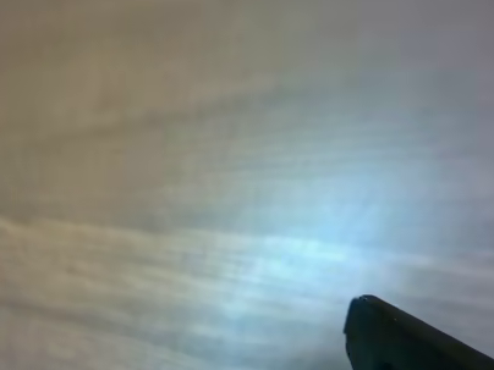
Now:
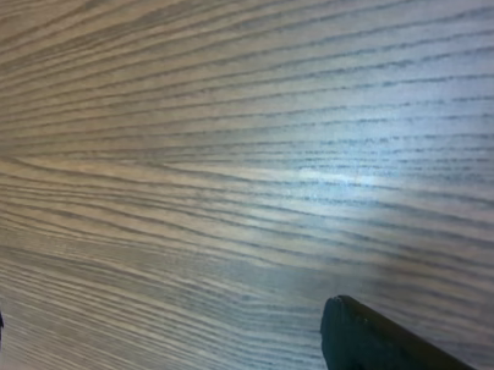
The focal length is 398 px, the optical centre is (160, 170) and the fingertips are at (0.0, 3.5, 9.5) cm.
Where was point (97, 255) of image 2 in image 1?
[94, 306]
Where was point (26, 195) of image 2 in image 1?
[32, 253]
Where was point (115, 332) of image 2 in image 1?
out of view
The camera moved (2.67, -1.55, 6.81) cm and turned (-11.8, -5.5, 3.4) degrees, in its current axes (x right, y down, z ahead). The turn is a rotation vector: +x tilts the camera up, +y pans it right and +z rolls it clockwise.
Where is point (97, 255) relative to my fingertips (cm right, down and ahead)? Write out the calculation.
Match in image 1: (94, 306)
Lens distortion: small
Corrected for the turn = (94, 306) rotated by (11.8, 5.5, -3.4) degrees = (140, 221)
Parallax in x = 140 - 97 = 43 px
Pixels from centre = 140 - 160 = -20 px
Depth = (focal length * move right - pixels from centre * move ahead) / parallax = (398 * 2.67 - (-20) * 6.81) / 43 = (1062.66 - (-136.2)) / 43 = 1198.86 / 43 = 27.9 cm
Right of the camera = (x - centre x) * depth / focal length = (97 - 160) * 27.9 / 398 = -4.4 cm
Down from the camera = (y - centre y) * depth / focal length = (255 - 170) * 27.9 / 398 = 6.0 cm
Offset = (right, down, depth) - fingertips = (-4.4, 6.0, 27.9) - (0.0, 3.5, 9.5) = (-4.4, 2.5, 18.4) cm
Between the fingers? no
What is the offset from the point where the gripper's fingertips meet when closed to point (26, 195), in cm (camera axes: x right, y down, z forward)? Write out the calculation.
Match in image 1: (32, 253)
Lens distortion: small
Corrected for the turn = (32, 253) rotated by (11.8, 5.5, -3.4) degrees = (78, 175)
Parallax in x = 78 - 26 = 52 px
Pixels from centre = 78 - 160 = -82 px
Depth = (focal length * move right - pixels from centre * move ahead) / parallax = (398 * 2.67 - (-82) * 6.81) / 52 = (1062.66 - (-558.42)) / 52 = 1621.08 / 52 = 31.2 cm
Right of the camera = (x - centre x) * depth / focal length = (26 - 160) * 31.2 / 398 = -10.5 cm
Down from the camera = (y - centre y) * depth / focal length = (195 - 170) * 31.2 / 398 = 2.0 cm
Offset = (right, down, depth) - fingertips = (-10.5, 2.0, 31.2) - (0.0, 3.5, 9.5) = (-10.5, -1.5, 21.7) cm
Between the fingers? no
